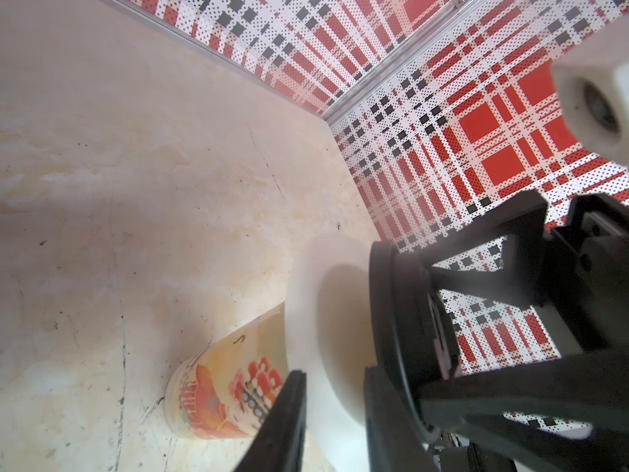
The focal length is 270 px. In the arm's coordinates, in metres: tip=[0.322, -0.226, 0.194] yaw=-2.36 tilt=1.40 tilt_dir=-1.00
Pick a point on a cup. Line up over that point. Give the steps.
Cup: pixel (232, 387)
Going straight down, the gripper lands at: (119, 458)
Error right in the image: about 0.012 m
Error up in the image: about 0.021 m
Image right, in the arm's axes = (cos(yaw), sin(yaw)) = (cos(-2.36), sin(-2.36)) = (-0.710, -0.704)
Image up, in the arm's axes = (-sin(yaw), cos(yaw)) = (0.704, -0.710)
Move = error right * image right + error up * image up = 0.012 * (-0.710, -0.704) + 0.021 * (0.704, -0.710) = (0.006, -0.023) m
Target = tip + move = (0.322, -0.226) + (0.006, -0.023) = (0.328, -0.249) m
Distance to move = sqrt(0.006^2 + (-0.023)^2) = 0.024 m
Lined up before the move (within 0.02 m)? 0.024 >= 0.02, so no
